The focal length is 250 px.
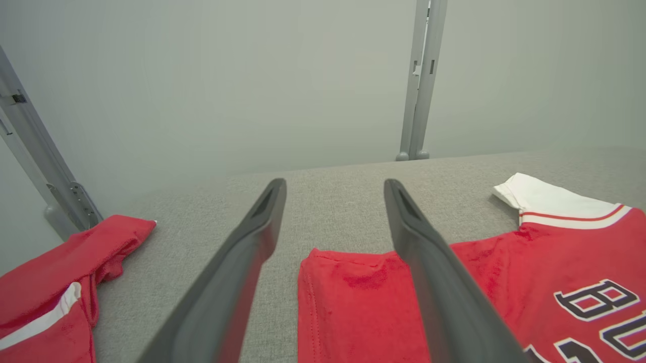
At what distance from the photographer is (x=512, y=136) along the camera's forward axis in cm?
74.7

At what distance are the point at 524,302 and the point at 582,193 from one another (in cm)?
25.6

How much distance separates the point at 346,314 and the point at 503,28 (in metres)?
0.764

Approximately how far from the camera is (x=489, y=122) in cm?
71.9

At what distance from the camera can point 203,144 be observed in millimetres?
673

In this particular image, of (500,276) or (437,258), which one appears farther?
(500,276)

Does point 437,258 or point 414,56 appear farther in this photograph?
point 414,56

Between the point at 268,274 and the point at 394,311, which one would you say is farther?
the point at 268,274

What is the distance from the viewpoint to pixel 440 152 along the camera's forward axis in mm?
760

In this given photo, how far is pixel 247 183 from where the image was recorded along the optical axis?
1.322 ft

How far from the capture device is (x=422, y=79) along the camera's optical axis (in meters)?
0.648

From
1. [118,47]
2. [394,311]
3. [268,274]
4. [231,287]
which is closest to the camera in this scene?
[231,287]

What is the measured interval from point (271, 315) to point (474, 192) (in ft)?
0.988

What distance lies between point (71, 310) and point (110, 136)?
60.3 cm

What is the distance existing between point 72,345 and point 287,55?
598mm

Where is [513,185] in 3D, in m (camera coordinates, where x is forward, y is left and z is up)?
(0.338, -0.269, -0.016)

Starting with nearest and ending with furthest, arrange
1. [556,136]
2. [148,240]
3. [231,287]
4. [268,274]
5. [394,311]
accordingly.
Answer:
[231,287], [394,311], [268,274], [148,240], [556,136]

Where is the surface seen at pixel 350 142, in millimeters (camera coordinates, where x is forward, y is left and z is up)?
(715, -83, 92)

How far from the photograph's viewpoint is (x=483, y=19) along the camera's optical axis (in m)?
0.585

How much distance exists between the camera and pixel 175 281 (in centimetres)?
24.2

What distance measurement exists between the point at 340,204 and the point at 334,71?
0.415m

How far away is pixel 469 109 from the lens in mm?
696

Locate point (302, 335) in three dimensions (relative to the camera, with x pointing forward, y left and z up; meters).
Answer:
(0.190, 0.015, -0.126)
